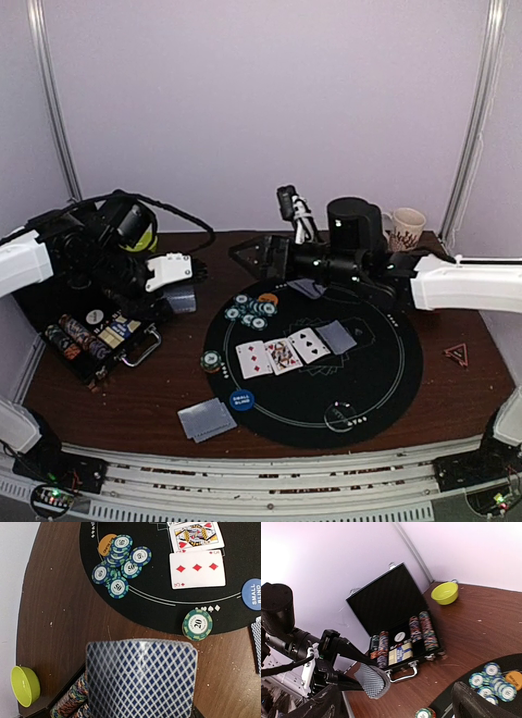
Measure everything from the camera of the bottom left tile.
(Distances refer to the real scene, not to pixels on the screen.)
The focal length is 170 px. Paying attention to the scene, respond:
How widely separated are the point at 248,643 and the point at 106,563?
0.274 meters

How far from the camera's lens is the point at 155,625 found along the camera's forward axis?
28.0cm

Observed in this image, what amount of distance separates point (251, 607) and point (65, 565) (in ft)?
1.264

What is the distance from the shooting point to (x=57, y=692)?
38.3 centimetres

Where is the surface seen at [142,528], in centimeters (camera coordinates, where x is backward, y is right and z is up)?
(-29.7, 1.9, 17.1)

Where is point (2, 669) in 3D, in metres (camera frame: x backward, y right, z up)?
(-0.447, -0.420, -0.155)

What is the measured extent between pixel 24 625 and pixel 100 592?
11.44 inches

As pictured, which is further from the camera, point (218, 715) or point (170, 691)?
point (218, 715)

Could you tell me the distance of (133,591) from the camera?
0.299 metres

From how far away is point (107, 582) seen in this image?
12.33 inches

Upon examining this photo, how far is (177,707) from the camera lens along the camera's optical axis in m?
0.072

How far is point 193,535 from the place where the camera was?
254 mm

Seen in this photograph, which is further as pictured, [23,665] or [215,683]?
[23,665]

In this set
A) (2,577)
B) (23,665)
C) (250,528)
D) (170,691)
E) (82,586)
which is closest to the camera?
(170,691)

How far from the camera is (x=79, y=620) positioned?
1.154ft

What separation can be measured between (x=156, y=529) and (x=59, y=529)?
10.97 inches

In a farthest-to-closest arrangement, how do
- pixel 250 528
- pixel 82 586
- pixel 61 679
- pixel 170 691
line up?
pixel 61 679
pixel 82 586
pixel 250 528
pixel 170 691

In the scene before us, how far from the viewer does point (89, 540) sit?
13.69 inches

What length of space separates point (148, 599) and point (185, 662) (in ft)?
0.724

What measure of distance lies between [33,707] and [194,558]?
582mm

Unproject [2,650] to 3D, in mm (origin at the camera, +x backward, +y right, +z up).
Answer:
(-443, -405, -91)

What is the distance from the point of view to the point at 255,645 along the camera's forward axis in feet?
0.699
